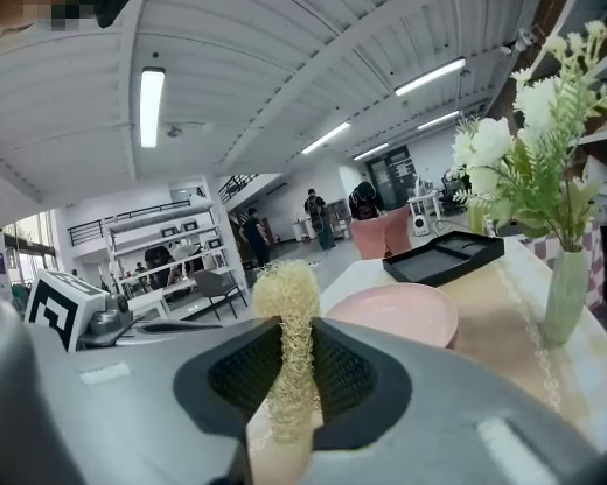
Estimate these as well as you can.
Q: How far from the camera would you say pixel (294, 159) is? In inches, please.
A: Depth: 184.7 in.
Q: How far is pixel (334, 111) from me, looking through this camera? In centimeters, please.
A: Looks like 288.2 cm.
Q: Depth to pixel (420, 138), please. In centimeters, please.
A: 392.5 cm.
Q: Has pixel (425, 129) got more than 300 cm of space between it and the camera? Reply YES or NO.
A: YES
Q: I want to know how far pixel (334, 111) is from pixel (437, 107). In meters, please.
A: About 3.076 m apart.
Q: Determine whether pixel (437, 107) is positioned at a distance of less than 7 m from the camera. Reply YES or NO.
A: YES
